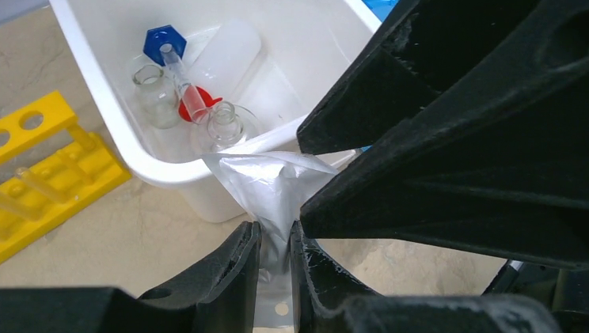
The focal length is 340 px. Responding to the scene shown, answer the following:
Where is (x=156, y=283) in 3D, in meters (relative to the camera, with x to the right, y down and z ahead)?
(-0.144, 0.122, 0.351)

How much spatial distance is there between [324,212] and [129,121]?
0.614ft

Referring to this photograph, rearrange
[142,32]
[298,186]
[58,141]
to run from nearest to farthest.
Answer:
[298,186] → [58,141] → [142,32]

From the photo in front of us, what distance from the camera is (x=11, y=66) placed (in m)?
0.458

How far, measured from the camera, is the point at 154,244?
369 mm

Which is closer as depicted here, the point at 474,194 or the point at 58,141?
the point at 474,194

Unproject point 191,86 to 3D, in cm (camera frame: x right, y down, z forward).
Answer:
(-11.8, -9.2, 39.2)

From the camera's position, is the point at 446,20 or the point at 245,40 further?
the point at 245,40

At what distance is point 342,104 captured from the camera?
12.1 cm

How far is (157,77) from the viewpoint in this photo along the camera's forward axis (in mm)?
365

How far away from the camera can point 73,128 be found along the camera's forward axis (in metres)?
0.354

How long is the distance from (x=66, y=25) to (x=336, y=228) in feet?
0.927

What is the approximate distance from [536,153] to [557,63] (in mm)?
22

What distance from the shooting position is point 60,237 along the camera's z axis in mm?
364

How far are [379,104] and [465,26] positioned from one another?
0.113 feet

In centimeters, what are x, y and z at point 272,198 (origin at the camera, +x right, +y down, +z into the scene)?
(-0.8, 1.3, 13.2)

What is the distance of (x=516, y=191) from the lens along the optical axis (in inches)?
3.08

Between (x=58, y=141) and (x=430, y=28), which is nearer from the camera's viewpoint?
(x=430, y=28)

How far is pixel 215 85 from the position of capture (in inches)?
16.30

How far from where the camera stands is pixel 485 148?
73 mm

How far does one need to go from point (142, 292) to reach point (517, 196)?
0.361m

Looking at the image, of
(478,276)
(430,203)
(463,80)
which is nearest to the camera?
(463,80)

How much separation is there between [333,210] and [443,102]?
1.64 inches
